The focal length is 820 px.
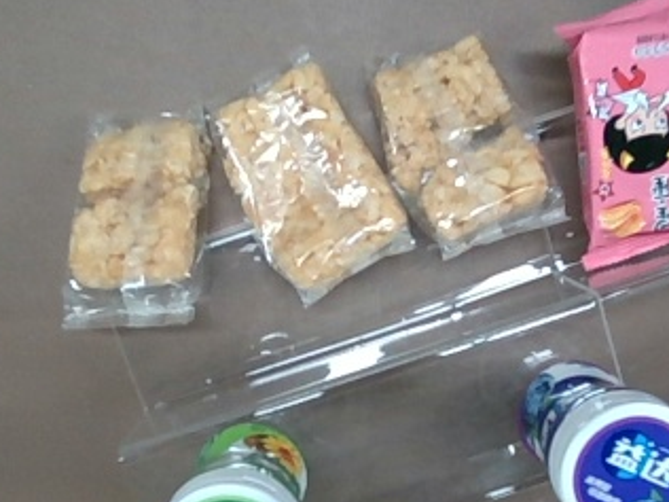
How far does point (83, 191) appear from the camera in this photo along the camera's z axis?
416 millimetres

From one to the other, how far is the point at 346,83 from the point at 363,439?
19.7 cm

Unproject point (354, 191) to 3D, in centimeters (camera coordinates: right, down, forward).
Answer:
(1.0, -2.8, 40.2)

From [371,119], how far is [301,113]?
4.7cm

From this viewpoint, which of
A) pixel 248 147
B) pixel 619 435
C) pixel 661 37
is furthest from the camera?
pixel 248 147

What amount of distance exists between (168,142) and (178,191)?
0.027 m

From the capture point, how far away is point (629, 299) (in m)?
0.453

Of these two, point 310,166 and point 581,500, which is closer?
point 581,500

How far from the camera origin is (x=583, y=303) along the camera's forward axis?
0.372 m

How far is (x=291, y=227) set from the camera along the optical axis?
41.3 centimetres

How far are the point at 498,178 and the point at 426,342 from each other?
10.3cm

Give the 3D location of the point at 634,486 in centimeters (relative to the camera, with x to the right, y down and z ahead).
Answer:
(10.8, 8.5, 28.5)

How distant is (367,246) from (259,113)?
9.0 centimetres

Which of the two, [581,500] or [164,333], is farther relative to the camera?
[164,333]

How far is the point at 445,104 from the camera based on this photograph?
0.411 meters

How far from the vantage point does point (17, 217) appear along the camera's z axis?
1.486ft

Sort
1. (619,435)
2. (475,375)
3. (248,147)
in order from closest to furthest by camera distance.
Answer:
(619,435)
(248,147)
(475,375)

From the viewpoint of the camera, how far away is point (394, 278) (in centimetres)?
45.1

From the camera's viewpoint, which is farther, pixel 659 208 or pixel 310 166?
pixel 310 166

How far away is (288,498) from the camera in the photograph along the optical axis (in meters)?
0.296

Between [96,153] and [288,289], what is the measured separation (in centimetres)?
12.3

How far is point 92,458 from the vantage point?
459 millimetres

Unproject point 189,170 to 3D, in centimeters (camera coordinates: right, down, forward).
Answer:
(-7.3, -4.0, 41.8)
